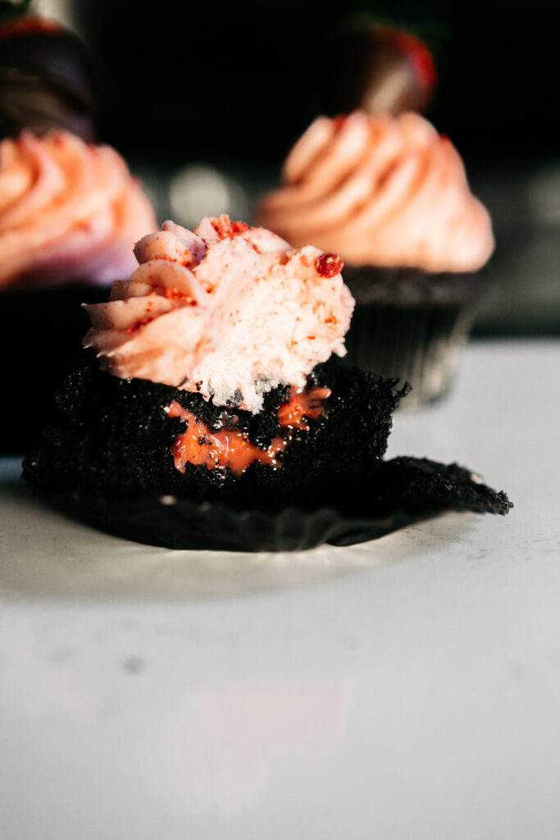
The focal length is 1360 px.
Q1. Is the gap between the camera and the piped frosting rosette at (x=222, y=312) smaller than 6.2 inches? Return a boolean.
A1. False

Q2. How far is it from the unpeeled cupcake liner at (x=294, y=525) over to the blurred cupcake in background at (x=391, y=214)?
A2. The unpeeled cupcake liner at (x=294, y=525) and the blurred cupcake in background at (x=391, y=214) are 6.5 inches apart.

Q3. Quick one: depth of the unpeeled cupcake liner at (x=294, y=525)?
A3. From the lens, the unpeeled cupcake liner at (x=294, y=525) is about 9.1 inches away.

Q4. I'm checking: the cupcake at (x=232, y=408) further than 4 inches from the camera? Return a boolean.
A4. True

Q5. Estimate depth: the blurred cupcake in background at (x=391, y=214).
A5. The distance between the lens and the blurred cupcake in background at (x=391, y=214) is 14.7 inches.

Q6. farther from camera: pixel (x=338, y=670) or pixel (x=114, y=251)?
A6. When pixel (x=338, y=670) and pixel (x=114, y=251) are compared by camera distance, the farther is pixel (x=114, y=251).

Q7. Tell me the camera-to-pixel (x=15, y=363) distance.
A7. From where the picture was taken, pixel (x=15, y=363) is about 12.5 inches away.

